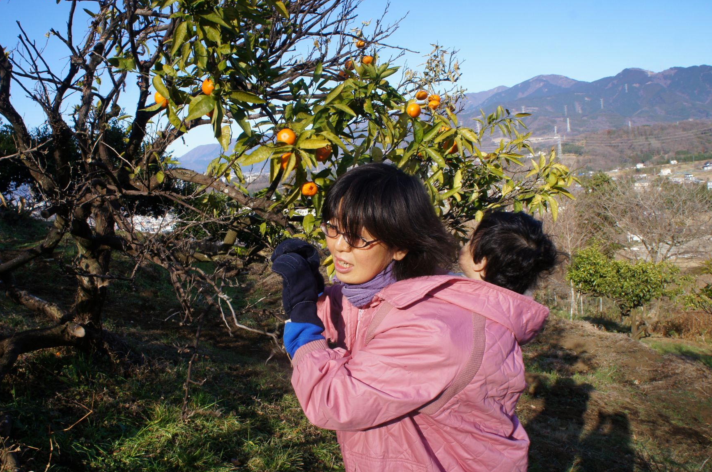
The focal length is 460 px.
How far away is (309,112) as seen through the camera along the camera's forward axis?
1.57m

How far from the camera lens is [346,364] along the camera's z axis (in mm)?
1029

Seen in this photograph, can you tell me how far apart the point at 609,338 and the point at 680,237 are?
11.1 meters

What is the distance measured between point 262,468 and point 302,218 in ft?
5.41

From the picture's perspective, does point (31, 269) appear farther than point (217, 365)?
Yes

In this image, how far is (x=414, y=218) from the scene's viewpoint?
1133 millimetres

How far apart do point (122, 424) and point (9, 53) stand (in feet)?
7.43

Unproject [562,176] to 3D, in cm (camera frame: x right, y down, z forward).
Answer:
(91, -26, 207)

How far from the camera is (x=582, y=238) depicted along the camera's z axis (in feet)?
60.4

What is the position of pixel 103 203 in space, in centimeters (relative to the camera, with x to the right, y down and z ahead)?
(-165, -21, 298)

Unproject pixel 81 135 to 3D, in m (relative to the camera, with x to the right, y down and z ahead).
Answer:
(-1.66, -0.61, 2.75)

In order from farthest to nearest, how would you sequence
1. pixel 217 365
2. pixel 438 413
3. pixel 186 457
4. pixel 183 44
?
pixel 217 365
pixel 186 457
pixel 183 44
pixel 438 413

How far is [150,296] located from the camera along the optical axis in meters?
6.67

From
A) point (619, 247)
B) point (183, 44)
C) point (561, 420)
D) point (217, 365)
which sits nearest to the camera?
point (183, 44)

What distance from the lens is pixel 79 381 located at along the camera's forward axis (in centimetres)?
282

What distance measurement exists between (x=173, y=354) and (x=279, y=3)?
3228 mm

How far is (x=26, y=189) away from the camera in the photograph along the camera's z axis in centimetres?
341

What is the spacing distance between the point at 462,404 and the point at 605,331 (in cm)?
1119

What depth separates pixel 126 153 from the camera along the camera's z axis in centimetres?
290

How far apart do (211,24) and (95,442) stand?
85.5 inches

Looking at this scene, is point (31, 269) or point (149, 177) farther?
point (31, 269)

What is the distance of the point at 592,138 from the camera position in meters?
63.7

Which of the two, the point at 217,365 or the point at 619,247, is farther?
the point at 619,247
